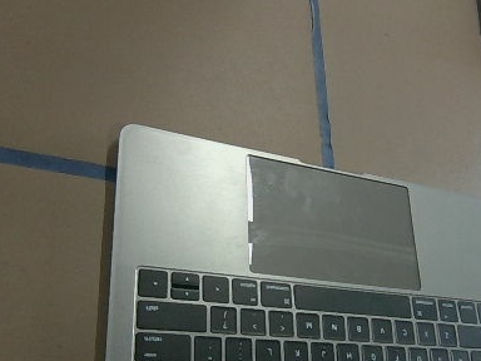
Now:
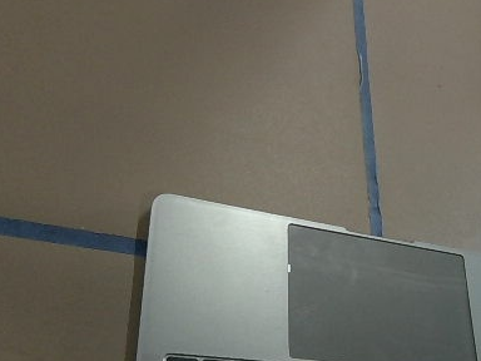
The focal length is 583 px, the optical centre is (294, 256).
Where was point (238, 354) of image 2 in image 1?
[204, 267]
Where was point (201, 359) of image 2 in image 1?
[170, 271]
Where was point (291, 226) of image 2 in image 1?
[249, 157]
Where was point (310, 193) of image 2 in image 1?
[266, 129]
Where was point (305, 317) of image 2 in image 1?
[263, 238]
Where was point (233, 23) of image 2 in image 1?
out of view
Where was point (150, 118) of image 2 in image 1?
[115, 56]
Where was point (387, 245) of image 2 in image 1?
[338, 176]
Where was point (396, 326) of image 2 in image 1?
[347, 247]
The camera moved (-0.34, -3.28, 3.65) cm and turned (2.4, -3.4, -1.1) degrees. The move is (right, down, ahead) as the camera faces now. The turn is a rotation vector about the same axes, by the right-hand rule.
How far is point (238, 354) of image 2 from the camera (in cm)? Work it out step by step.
Match in image 1: (204, 267)
Lens distortion: small
Without the rotation = (204, 267) rotated by (-2.4, 3.4, 1.1) degrees = (239, 290)
Parallax in y = 290 - 354 = -64 px
Pixels from centre = 290 - 256 = 34 px
Depth = (focal length × move down - pixels from centre × move ahead) / parallax = (583 × (-3.28) - 34 × 3.65) / (-64) = (-1912.24 - 124.1) / (-64) = -2036.34 / (-64) = 31.8 cm
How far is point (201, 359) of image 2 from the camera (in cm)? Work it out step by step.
Match in image 1: (170, 271)
Lens distortion: small
Without the rotation = (170, 271) rotated by (-2.4, 3.4, 1.1) degrees = (205, 293)
Parallax in y = 293 - 359 = -66 px
Pixels from centre = 293 - 256 = 37 px
Depth = (focal length × move down - pixels from centre × move ahead) / parallax = (583 × (-3.28) - 37 × 3.65) / (-66) = (-1912.24 - 135.05) / (-66) = -2047.29 / (-66) = 31.0 cm
